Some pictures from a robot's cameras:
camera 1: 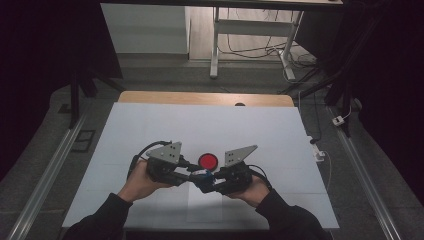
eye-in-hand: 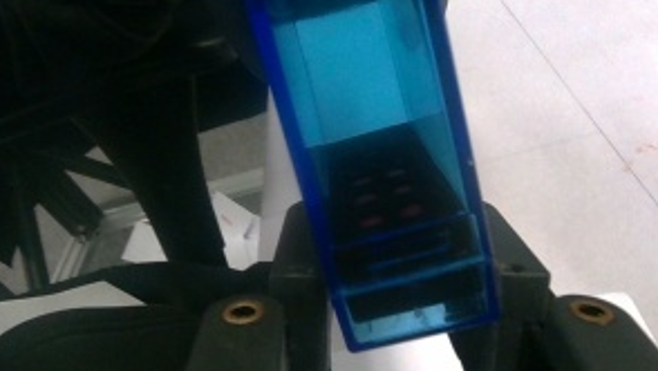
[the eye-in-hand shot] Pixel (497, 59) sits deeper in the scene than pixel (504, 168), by 7.6 centimeters.
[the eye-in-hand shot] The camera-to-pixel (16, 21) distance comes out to 29.6 centimeters.
